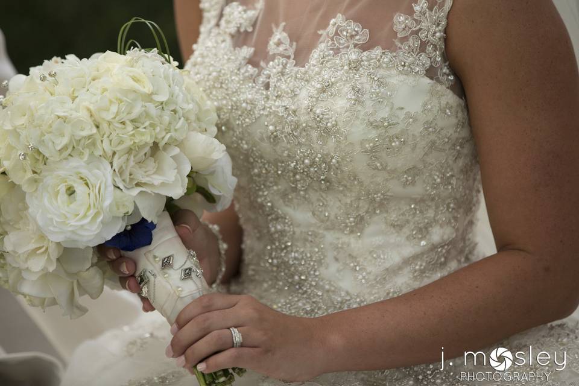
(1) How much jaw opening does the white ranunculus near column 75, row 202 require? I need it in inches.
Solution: Looks like 3.2 inches.
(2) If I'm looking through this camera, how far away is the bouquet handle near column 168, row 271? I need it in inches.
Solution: The camera is 38.2 inches from the bouquet handle near column 168, row 271.
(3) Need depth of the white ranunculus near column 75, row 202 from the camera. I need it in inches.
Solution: It's about 35.3 inches away.
